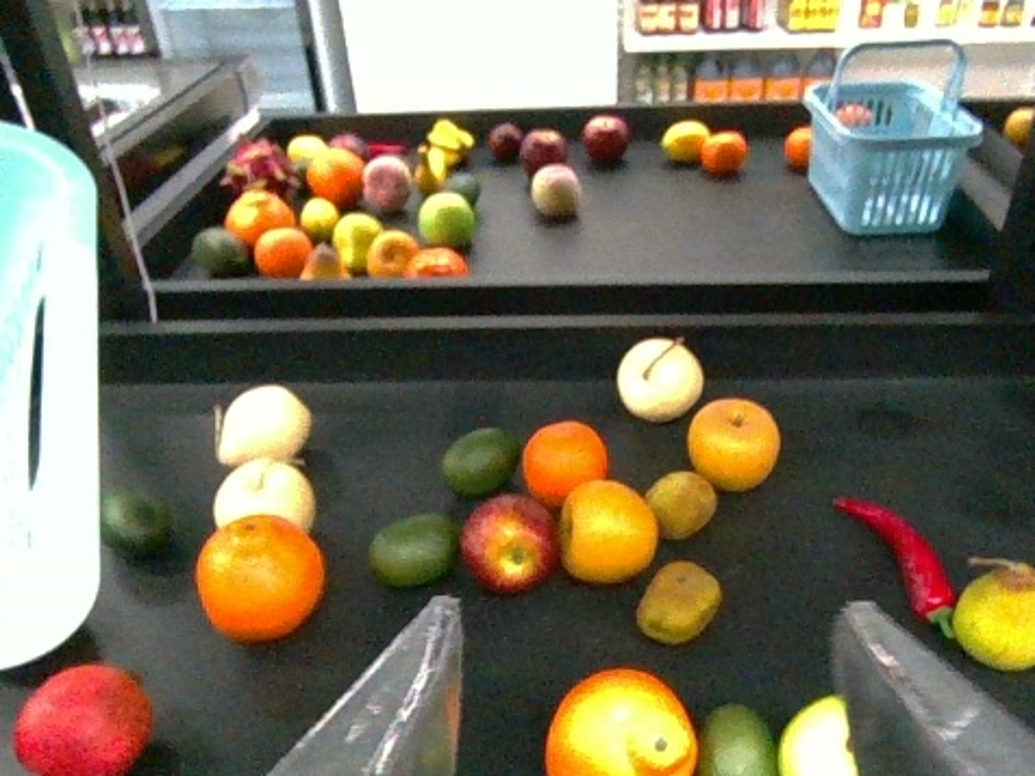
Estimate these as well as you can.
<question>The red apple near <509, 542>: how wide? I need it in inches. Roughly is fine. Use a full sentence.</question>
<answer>The real width of the red apple near <509, 542> is roughly 3in.</answer>
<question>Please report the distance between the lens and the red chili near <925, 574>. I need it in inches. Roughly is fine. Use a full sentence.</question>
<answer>From the viewpoint of this photo, the red chili near <925, 574> is 27in away.</answer>
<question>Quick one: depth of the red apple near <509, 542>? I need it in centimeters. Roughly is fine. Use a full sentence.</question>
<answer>The distance from the camera to the red apple near <509, 542> is 69cm.</answer>
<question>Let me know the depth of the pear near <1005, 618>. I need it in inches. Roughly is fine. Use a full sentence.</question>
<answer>The distance from the camera to the pear near <1005, 618> is 24in.</answer>
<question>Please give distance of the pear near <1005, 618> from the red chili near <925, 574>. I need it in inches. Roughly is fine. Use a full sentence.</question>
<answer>As the crow flies, the pear near <1005, 618> to the red chili near <925, 574> is 3in.</answer>
